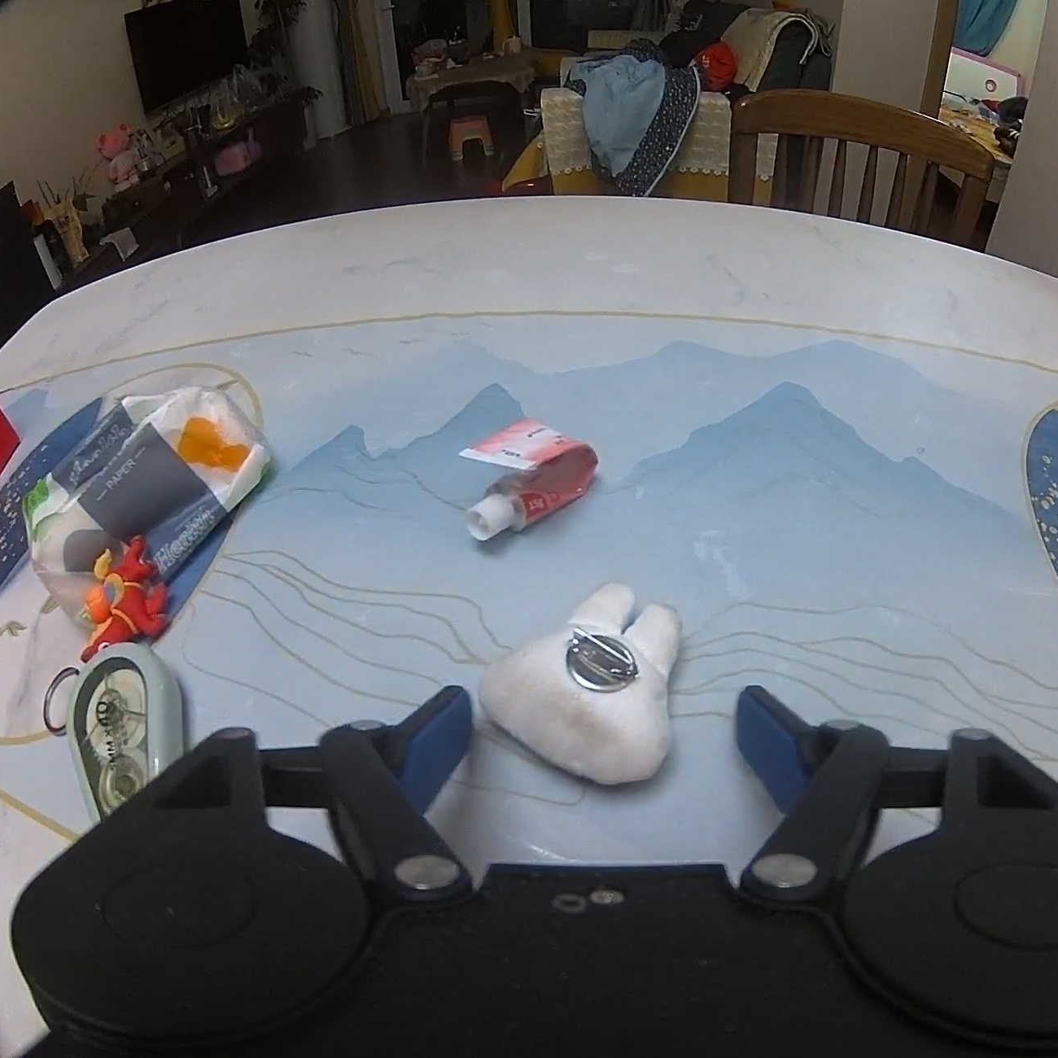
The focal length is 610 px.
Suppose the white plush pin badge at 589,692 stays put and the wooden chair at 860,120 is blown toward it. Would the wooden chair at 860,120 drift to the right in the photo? No.
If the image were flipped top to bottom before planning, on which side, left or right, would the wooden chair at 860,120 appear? Right.
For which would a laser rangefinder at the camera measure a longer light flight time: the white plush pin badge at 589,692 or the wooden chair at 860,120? The wooden chair.
